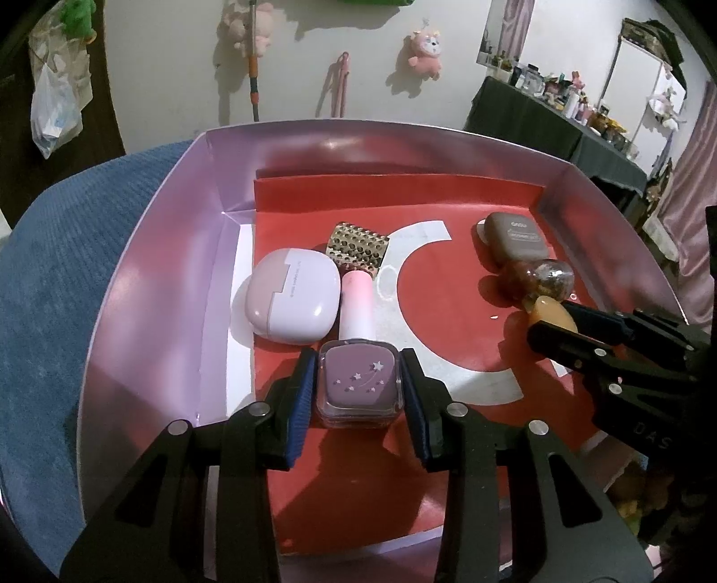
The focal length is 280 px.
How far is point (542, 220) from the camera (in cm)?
21.9
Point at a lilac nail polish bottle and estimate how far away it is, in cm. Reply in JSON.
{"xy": [359, 391], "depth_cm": 10.0}
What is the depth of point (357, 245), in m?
0.146
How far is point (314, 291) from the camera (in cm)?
12.9
